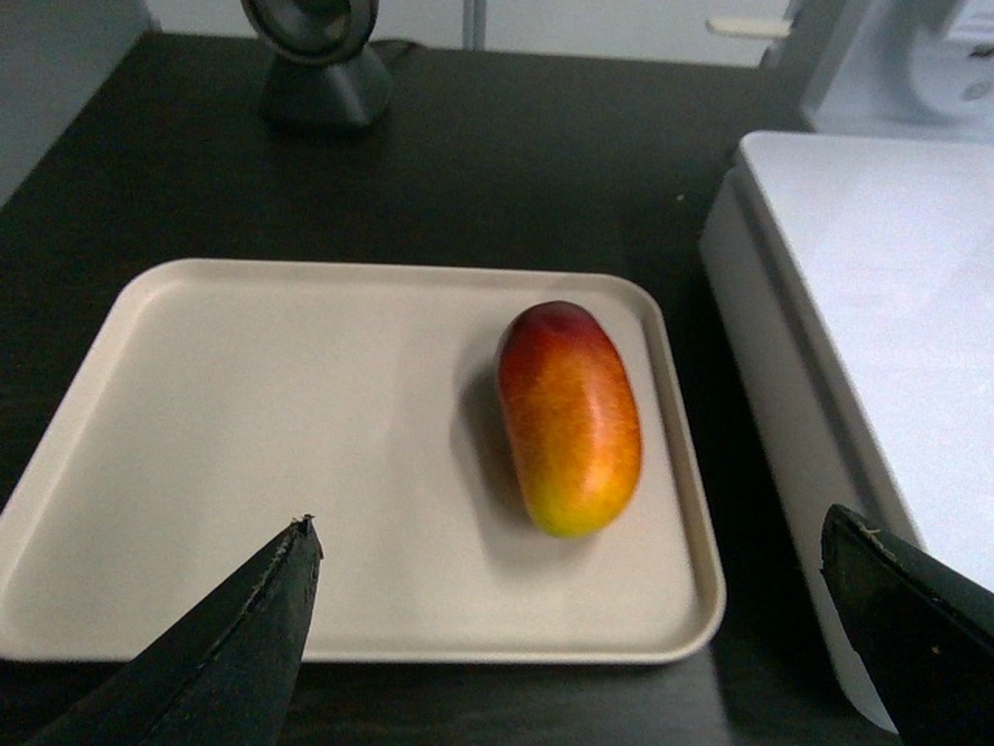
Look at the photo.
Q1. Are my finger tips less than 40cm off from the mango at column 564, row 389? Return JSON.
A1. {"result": true}

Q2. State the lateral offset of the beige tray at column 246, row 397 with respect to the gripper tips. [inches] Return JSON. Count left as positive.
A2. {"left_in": 5.6}

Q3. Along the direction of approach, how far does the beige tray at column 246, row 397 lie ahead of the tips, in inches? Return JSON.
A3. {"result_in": 7.8}

